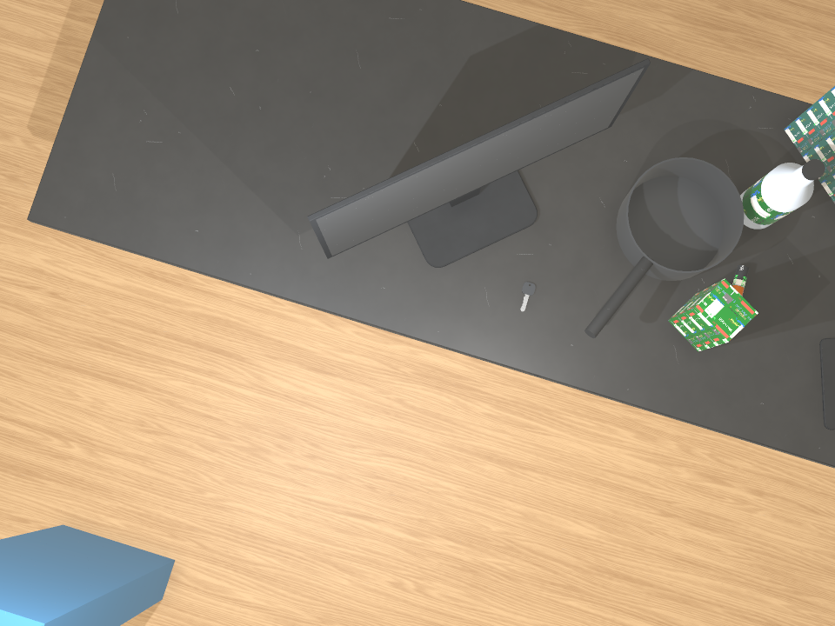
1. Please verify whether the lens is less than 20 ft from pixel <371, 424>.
yes
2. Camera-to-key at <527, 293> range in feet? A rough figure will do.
7 ft
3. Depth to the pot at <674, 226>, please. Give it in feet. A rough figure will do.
7 ft
